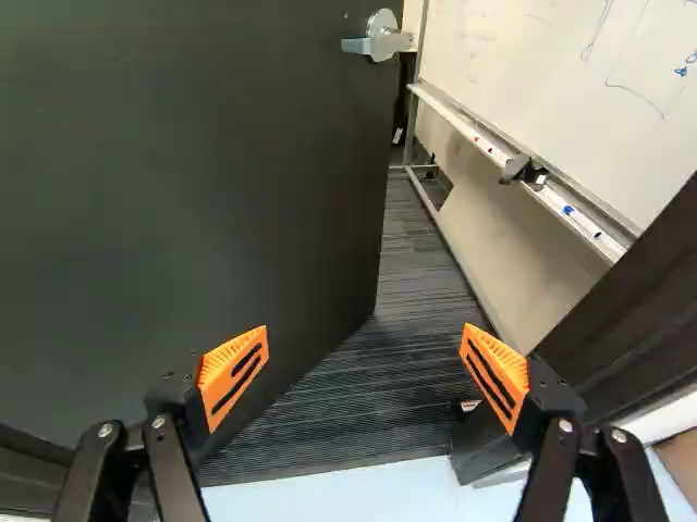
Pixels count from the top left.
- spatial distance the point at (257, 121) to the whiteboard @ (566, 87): 80 cm.
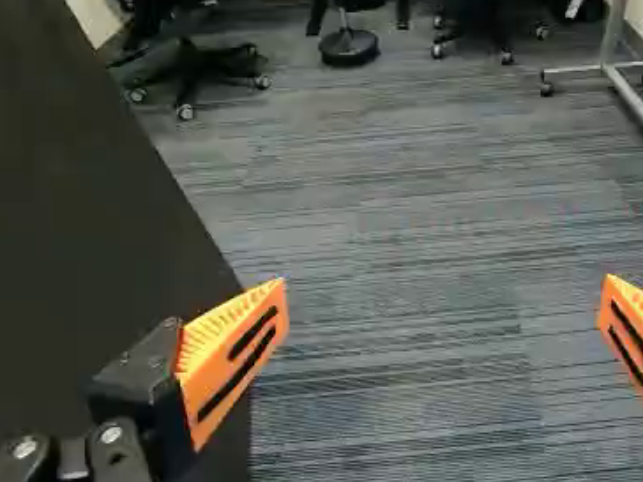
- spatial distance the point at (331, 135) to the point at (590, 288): 118 cm.
